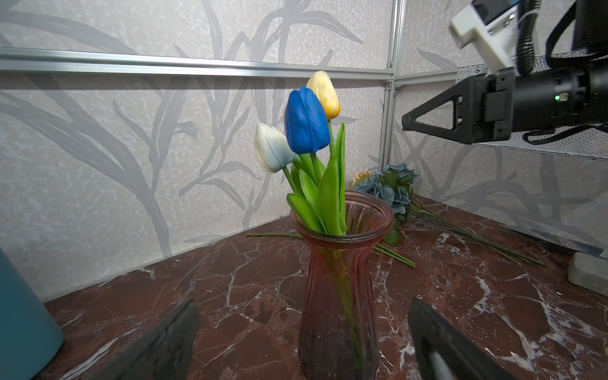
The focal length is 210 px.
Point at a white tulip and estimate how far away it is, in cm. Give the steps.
Pixel: (275, 155)
Edge pixels: (257, 124), (282, 167)
Apparent span = sqrt((282 - 257)^2 + (167 - 124)^2) = 50 px
Real span ≈ 4.3 cm
Depth = focal length * real span / apparent span = 210 * 4.3 / 50 = 18.1 cm
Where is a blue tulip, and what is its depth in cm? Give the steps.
Pixel: (307, 129)
Edge pixels: (285, 124), (326, 116)
Apparent span = sqrt((326 - 285)^2 + (124 - 116)^2) = 42 px
Real span ≈ 2.9 cm
Depth = focal length * real span / apparent span = 210 * 2.9 / 42 = 14.5 cm
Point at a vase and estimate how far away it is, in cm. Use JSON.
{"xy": [338, 351], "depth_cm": 22.7}
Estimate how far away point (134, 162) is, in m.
0.458
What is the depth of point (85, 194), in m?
0.426
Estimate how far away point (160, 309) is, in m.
0.376
